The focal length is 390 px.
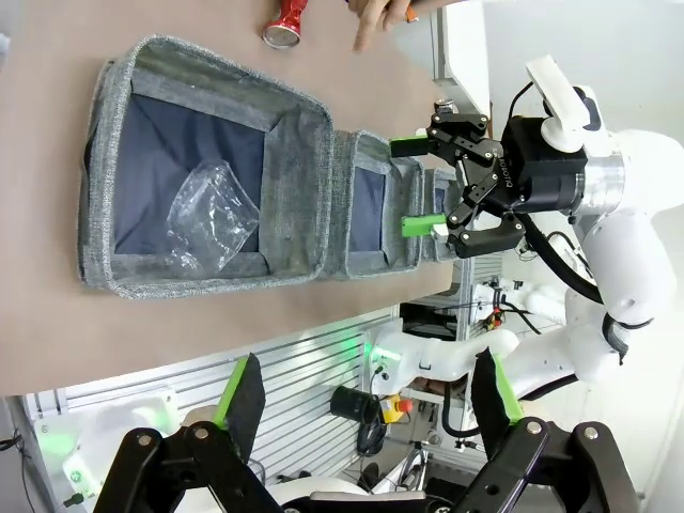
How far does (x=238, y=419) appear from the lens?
110 millimetres

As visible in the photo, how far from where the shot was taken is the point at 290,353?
796 mm

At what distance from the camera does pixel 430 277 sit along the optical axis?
1048 mm

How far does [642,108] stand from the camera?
256.5cm

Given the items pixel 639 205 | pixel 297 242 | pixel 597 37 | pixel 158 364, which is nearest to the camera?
pixel 639 205

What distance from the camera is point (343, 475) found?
1.027 m

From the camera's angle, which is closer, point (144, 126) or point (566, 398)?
point (144, 126)

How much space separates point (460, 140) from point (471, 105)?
129.1 centimetres

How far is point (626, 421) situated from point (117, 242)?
4.199 meters

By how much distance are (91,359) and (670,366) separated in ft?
13.444

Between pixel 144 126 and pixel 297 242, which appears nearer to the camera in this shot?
pixel 144 126

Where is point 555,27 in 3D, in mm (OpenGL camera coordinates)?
(1489, 1668, -2095)

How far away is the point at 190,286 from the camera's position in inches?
13.07

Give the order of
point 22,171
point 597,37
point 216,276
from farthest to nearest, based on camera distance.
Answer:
1. point 597,37
2. point 216,276
3. point 22,171

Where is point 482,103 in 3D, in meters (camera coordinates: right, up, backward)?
(0.595, 0.690, -1.508)

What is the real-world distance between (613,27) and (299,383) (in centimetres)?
291.3

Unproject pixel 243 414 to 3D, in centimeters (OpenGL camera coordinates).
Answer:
(-3.2, -4.8, -11.4)

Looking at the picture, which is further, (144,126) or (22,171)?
(144,126)

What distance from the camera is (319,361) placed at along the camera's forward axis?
888 millimetres

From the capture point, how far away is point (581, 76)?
2.506 m

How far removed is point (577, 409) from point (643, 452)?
0.968m

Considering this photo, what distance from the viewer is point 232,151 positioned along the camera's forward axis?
0.444m

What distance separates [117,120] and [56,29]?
0.493ft
